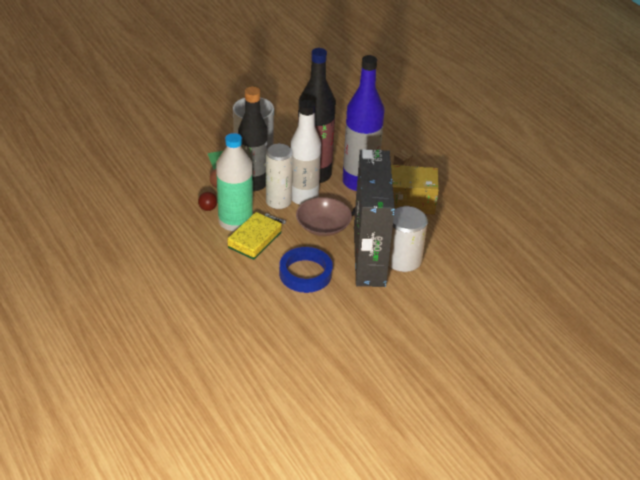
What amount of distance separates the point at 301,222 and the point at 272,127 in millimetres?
258

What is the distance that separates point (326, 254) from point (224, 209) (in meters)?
0.224

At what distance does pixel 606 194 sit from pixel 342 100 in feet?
2.111

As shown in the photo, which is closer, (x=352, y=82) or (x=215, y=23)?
(x=352, y=82)

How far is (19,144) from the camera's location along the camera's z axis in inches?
89.46

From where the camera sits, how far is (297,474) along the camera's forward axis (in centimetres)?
166.1

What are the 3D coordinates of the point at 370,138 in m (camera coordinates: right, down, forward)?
(0.102, -0.205, 2.104)

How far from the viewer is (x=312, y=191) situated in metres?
2.137

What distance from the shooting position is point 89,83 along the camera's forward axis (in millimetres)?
2456

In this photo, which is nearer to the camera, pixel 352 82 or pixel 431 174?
pixel 431 174

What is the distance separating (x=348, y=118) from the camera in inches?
82.51

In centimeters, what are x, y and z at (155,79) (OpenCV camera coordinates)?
(-39.2, -38.2, 247.8)

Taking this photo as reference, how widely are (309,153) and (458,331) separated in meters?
0.465

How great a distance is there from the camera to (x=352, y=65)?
2.555 m

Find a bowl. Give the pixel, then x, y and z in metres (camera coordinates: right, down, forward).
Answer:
(323, 216), at (0.007, -0.048, 2.124)

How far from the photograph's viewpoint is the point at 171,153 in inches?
89.28

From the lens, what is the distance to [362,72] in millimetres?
2033

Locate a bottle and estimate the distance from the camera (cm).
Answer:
[362,121], 207.5 cm

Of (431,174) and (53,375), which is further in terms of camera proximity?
(431,174)
